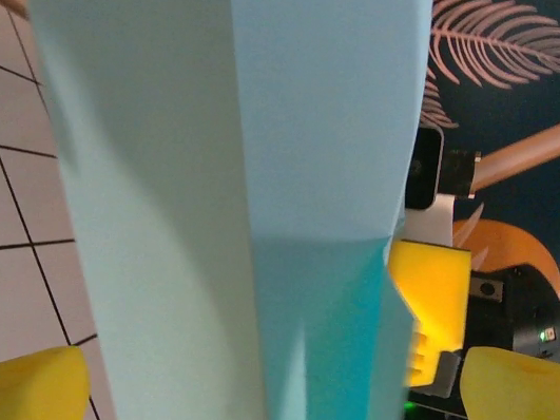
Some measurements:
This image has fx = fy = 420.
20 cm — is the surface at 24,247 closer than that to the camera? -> No
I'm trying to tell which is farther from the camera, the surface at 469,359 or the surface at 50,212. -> The surface at 50,212
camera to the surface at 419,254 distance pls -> About 12.8 cm
